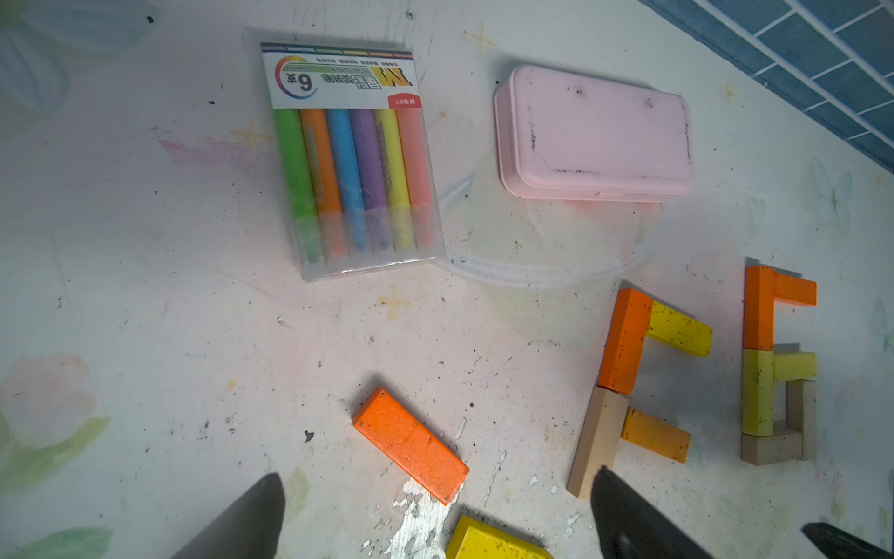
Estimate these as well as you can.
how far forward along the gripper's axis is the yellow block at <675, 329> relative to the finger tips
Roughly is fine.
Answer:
0.20 m.
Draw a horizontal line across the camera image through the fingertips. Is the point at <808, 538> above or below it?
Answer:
Below.
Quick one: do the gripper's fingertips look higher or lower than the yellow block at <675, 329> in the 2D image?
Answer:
Lower.
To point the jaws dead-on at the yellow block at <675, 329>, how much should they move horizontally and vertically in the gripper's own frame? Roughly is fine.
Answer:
0.23 m to the right, 0.07 m down.
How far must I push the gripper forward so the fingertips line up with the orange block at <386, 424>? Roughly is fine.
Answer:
0.09 m.
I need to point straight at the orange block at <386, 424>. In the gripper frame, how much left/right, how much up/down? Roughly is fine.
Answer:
0.03 m to the left, 0.08 m down.
